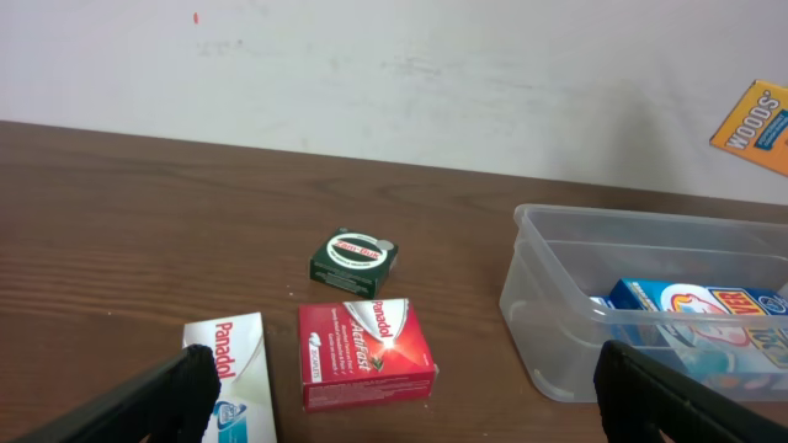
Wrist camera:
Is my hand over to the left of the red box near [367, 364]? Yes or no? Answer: no
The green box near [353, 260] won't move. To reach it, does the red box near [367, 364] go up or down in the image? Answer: up
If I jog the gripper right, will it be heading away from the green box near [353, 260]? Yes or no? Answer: yes
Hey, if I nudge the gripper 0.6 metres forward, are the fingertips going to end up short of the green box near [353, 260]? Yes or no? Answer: no
